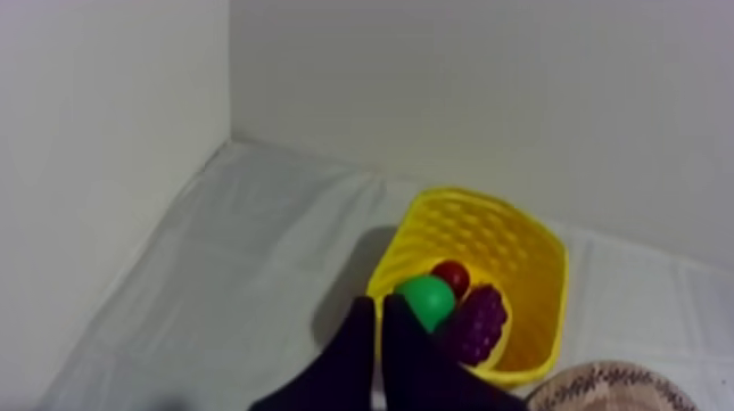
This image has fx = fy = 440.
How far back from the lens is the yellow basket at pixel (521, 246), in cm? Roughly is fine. Approx. 52 centimeters
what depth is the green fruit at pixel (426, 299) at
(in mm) Approx. 448 millimeters
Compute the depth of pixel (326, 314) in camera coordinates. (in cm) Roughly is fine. Approx. 49 centimeters
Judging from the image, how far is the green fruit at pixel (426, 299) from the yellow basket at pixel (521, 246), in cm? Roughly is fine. Approx. 15 centimeters
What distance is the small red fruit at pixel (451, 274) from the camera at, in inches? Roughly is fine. Approx. 20 inches
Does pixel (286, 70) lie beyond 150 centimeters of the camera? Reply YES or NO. NO
